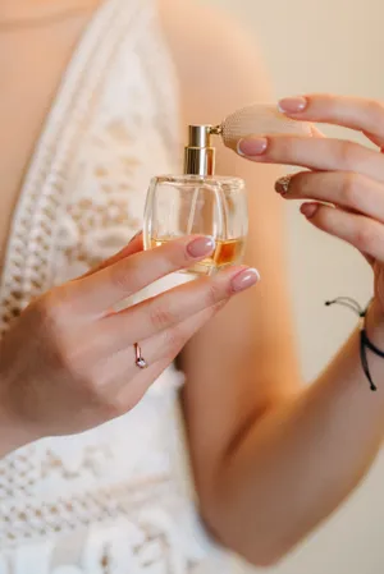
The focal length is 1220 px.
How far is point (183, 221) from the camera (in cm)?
56.4
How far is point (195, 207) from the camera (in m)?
0.559
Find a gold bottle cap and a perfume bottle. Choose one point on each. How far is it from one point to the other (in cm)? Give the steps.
Gold bottle cap: at (200, 151), depth ≈ 56.1 cm
Perfume bottle: at (211, 191), depth ≈ 55.5 cm
Gap in the image plane ≈ 1.9 cm
Depth gap = 56.1 − 55.5 = 0.6 cm
Total distance = √(gap in the image plane² + depth gap²) = √(1.9² + 0.6²) = 2.0 cm
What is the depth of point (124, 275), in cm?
51.3
